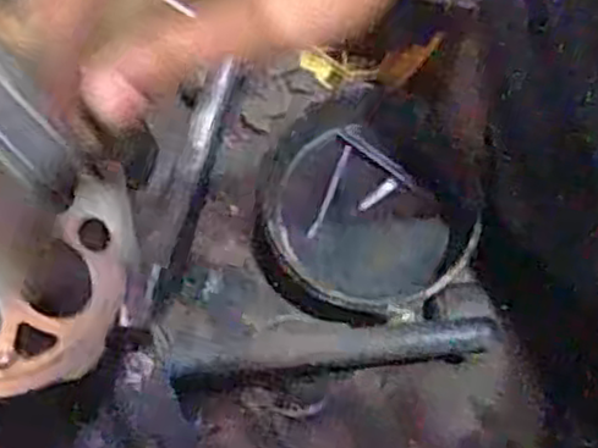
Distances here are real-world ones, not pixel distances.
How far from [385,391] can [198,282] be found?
7.91 inches

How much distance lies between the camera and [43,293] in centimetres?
30.2

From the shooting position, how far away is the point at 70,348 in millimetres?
301

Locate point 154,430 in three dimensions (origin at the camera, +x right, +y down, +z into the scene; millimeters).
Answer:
(-126, 180, 741)

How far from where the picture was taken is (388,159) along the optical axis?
80.4cm

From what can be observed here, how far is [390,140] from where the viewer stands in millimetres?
800

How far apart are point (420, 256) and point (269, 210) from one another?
0.491 feet

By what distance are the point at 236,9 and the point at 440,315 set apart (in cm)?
53.0

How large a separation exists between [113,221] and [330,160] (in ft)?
1.618

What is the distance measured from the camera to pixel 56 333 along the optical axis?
0.300 metres

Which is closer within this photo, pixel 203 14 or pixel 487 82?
pixel 203 14

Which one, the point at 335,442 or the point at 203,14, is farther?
the point at 335,442

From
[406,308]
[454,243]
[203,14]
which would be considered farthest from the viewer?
[454,243]

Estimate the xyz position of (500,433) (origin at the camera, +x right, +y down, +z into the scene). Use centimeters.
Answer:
(18.3, 19.0, 77.3)

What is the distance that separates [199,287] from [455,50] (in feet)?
1.045

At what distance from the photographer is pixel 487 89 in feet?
2.536

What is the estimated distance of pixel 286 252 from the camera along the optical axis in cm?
80.8

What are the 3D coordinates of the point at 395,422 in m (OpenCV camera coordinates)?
(0.089, 0.183, 0.782)

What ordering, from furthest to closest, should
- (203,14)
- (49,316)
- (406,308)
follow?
(406,308) > (49,316) > (203,14)

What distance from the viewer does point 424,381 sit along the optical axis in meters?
0.790

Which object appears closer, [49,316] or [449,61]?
[49,316]

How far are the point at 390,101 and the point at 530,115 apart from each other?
127 millimetres

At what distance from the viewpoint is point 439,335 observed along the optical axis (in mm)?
720
